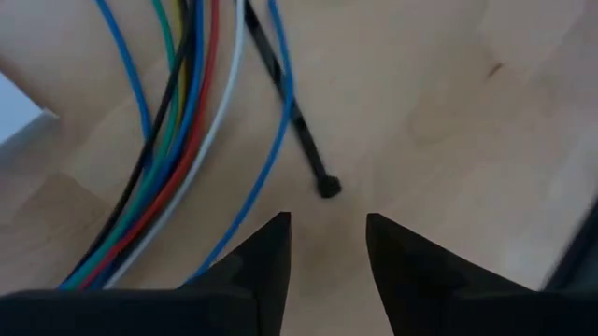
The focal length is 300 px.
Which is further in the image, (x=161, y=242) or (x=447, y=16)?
(x=447, y=16)

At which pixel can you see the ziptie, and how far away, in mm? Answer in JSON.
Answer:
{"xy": [305, 136], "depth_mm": 115}

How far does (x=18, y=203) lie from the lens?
0.092m

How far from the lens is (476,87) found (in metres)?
0.139

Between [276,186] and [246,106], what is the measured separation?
0.031 metres

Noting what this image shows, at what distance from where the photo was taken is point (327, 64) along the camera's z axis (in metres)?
0.118

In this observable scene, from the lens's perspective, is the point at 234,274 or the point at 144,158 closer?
the point at 234,274

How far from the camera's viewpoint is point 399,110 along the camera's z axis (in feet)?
0.420

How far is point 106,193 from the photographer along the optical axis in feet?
0.323

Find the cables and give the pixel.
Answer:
(177, 121)

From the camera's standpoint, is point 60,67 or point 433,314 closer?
point 433,314

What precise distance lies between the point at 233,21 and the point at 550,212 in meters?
0.177

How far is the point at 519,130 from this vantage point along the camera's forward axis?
0.147 metres

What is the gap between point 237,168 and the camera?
4.34 inches

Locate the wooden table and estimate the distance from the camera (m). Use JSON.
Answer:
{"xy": [467, 112], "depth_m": 0.138}

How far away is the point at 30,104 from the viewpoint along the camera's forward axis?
0.085 metres

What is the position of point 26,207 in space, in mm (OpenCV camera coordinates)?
(-85, 11, 92)

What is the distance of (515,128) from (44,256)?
0.198m

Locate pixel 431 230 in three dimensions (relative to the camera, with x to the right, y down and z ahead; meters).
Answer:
(0.058, 0.027, 0.134)

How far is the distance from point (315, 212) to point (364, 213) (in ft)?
0.071
